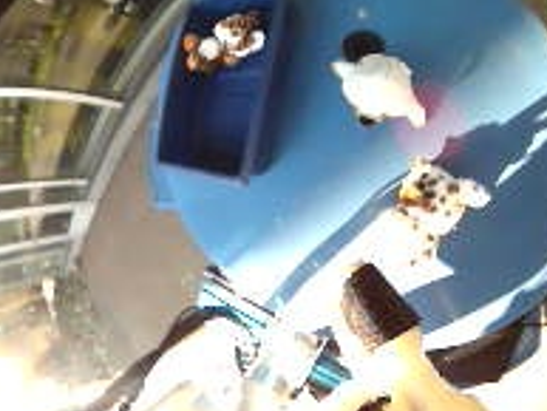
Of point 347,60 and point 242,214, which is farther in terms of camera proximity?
point 242,214

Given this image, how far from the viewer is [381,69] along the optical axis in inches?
8.67

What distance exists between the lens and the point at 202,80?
459 millimetres

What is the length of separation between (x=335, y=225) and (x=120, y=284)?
2772 mm

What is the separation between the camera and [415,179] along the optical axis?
25.7 cm

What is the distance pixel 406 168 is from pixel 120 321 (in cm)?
341.0

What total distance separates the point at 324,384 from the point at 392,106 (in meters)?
0.575

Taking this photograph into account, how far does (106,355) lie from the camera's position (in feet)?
9.145

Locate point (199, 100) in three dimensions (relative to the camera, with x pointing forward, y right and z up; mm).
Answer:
(469, -165, 251)

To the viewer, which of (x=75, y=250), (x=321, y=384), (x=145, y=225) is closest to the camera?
(x=321, y=384)

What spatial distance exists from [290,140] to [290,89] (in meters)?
0.100

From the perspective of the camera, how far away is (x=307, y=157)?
382 millimetres

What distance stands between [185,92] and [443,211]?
512 mm

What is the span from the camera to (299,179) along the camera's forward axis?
39.1 cm

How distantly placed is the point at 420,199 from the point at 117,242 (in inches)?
105.62

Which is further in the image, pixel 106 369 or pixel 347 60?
pixel 106 369

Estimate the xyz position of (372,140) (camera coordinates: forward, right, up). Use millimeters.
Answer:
(333, 159, 107)

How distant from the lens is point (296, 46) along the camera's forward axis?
1.228ft

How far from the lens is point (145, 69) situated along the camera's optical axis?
1361mm

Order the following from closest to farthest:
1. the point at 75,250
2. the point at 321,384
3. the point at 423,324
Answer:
the point at 423,324, the point at 321,384, the point at 75,250

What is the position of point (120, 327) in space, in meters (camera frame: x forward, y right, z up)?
(2.262, -2.147, -1.673)

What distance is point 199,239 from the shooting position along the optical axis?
50.3 cm

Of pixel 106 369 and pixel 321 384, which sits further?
pixel 106 369
